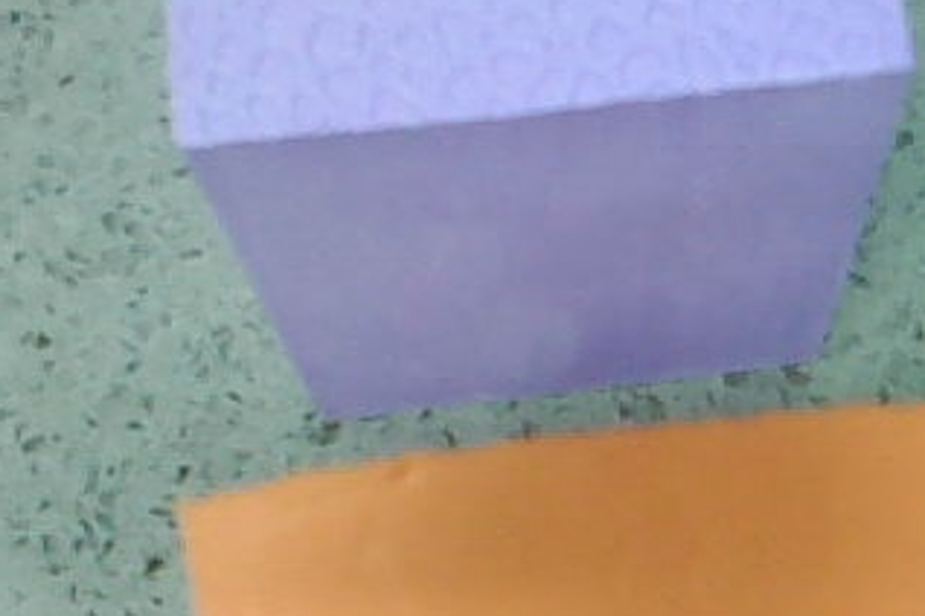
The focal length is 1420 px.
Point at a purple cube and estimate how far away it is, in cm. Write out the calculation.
Position in the image: (516, 138)
Edges: (190, 152), (885, 152)
Span in the image = 885 - 190 = 695 px
Actual span ~ 5.8 cm
Depth = focal length * actual span / span in the image = 1420 * 5.8 / 695 = 11.9 cm
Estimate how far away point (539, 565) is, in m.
0.095
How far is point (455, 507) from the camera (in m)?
0.095
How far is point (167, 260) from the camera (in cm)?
17.5
